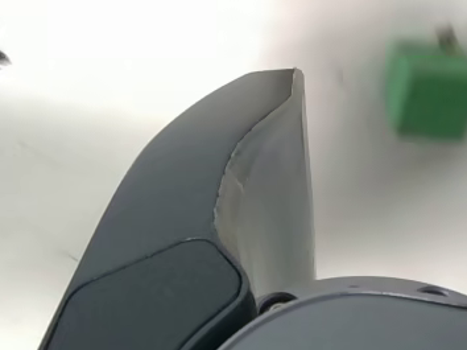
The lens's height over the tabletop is 27.3 centimeters.
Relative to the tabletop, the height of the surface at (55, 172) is 0.0 centimeters.
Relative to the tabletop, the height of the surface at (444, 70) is 4.0 centimeters.
